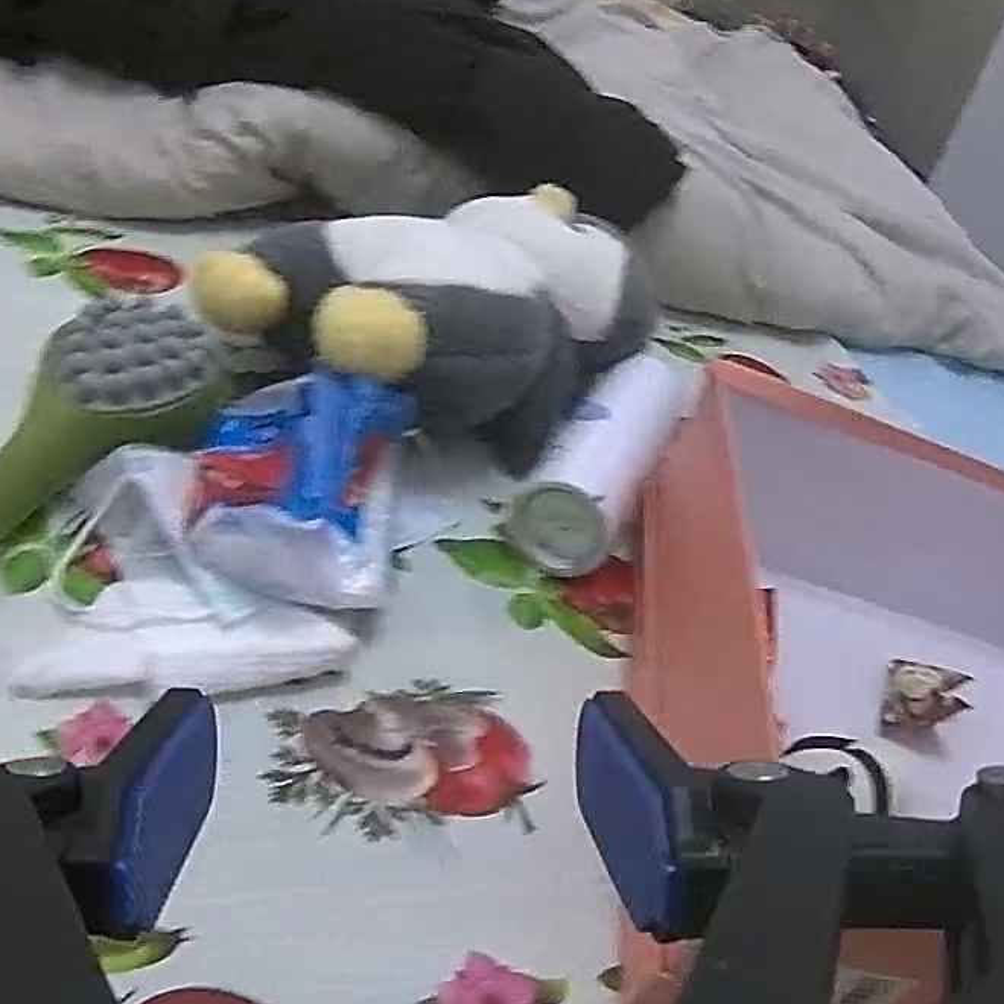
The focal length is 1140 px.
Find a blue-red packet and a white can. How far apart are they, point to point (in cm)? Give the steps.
Blue-red packet: at (301, 472), depth: about 50.6 cm
White can: at (601, 472), depth: about 60.2 cm
Offset in the image plane: about 15.1 cm
Depth offset = 60.2 - 50.6 = 9.6 cm
Total distance = sqrt(offset in the image plane^2 + depth offset^2) = sqrt(15.1^2 + 9.6^2) = 17.9 cm
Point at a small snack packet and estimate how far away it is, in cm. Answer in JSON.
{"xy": [922, 692], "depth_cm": 57.3}
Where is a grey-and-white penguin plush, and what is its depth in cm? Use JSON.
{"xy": [464, 318], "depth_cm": 59.1}
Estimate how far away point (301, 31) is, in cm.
79.1
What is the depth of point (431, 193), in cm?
81.7
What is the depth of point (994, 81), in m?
1.907
